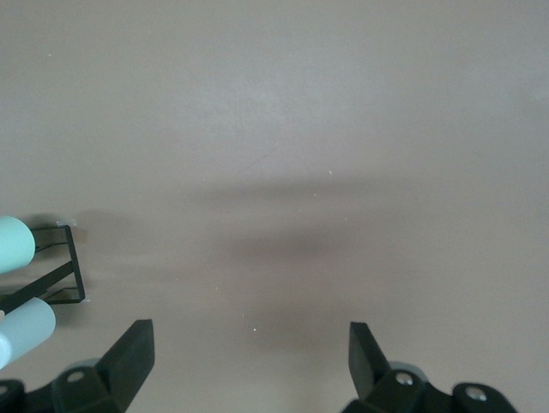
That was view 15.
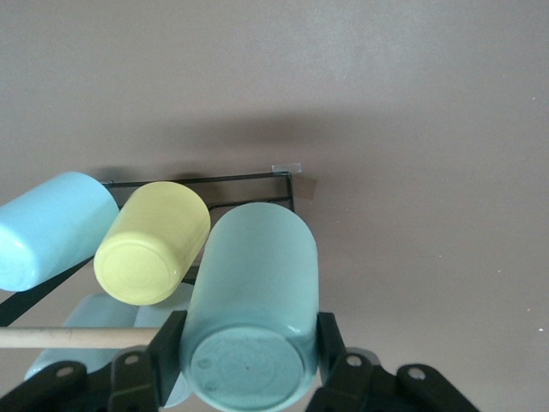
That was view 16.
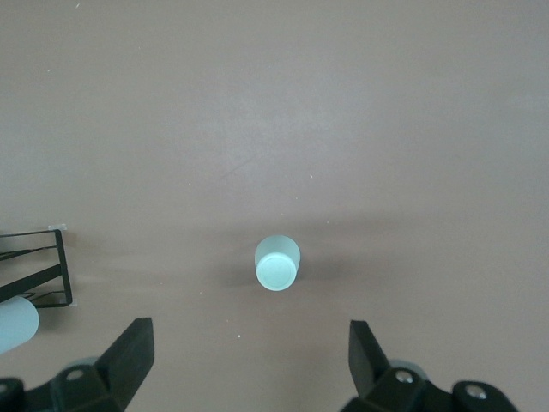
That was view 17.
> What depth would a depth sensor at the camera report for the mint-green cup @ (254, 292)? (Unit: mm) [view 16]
134 mm
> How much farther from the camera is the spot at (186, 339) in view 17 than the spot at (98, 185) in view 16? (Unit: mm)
295 mm
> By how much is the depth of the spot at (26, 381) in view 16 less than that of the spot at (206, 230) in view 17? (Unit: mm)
449 mm
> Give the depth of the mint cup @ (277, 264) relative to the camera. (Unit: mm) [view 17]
469 mm
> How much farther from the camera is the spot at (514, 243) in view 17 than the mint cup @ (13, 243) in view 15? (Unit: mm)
115 mm
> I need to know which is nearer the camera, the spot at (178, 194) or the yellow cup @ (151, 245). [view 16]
the yellow cup @ (151, 245)
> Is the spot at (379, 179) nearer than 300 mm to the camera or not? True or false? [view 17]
false
